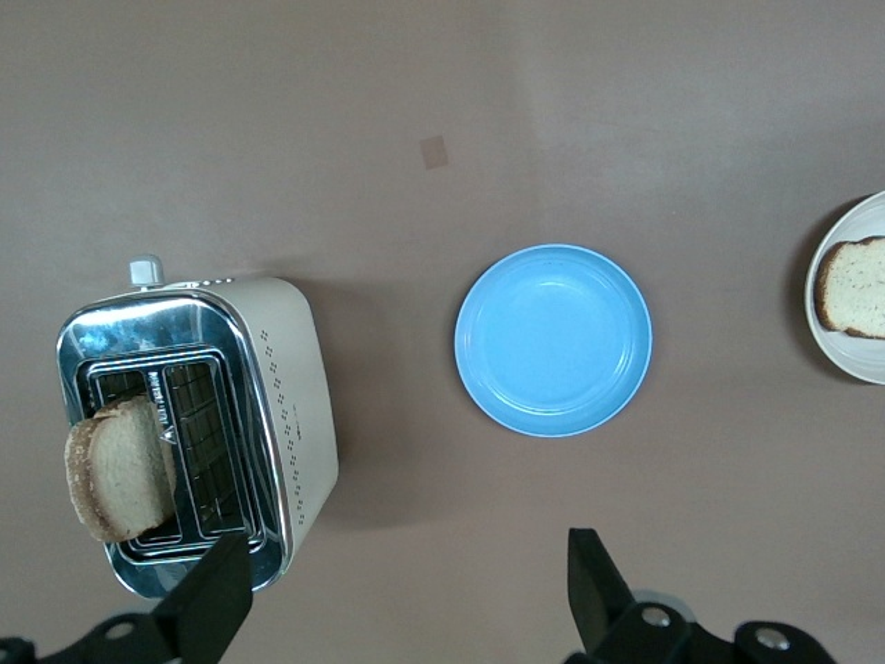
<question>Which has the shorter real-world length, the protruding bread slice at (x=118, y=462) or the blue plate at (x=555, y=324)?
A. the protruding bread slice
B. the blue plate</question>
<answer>A</answer>
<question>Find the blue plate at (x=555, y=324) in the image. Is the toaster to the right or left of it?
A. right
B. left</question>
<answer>B</answer>
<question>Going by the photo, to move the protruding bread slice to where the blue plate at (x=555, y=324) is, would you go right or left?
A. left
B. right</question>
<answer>B</answer>
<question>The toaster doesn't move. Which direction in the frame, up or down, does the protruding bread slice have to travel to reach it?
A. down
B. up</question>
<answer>B</answer>
